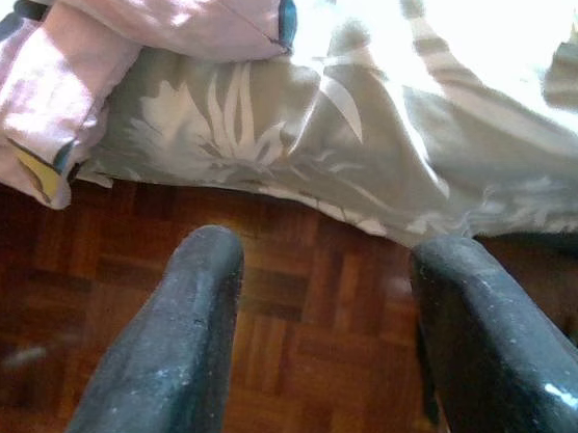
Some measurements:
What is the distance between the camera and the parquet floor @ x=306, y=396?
around 685 mm

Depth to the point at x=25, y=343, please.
around 823 mm

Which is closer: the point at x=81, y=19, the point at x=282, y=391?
the point at x=81, y=19

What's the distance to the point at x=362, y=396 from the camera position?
around 674 mm

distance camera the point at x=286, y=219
around 699 mm

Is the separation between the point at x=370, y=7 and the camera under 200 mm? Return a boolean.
false

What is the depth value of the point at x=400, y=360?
around 669 mm

